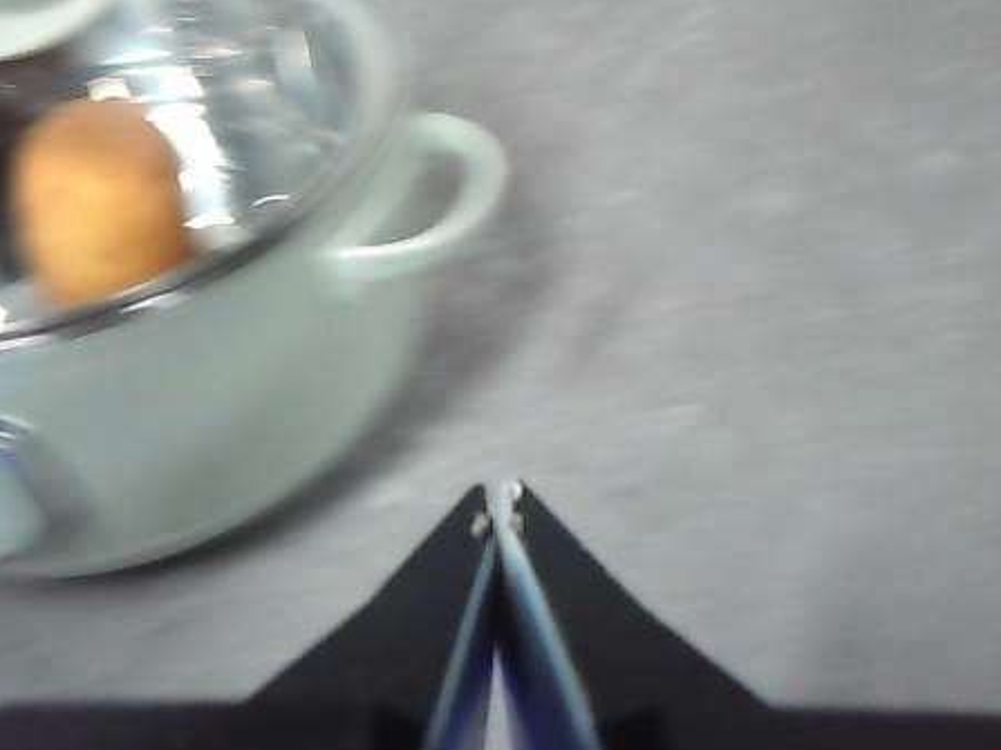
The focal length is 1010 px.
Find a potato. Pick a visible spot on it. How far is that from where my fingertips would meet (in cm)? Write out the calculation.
Where the fingertips would meet: pixel (498, 509), depth ≈ 13.4 cm
Potato: pixel (97, 198), depth ≈ 33.1 cm
Forward = object depth - fingertip depth = 33.1 - 13.4 = 19.7 cm
Right of the fingertips ≈ -13.1 cm
Down from the fingertips ≈ -6.4 cm
Total distance = sqrt(forward^2 + right^2 + down^2) = sqrt(19.7^2 + (-13.1)^2 + (-6.4)^2) = 24.5 cm
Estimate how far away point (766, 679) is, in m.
0.333
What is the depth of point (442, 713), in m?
0.084
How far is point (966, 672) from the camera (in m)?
0.334
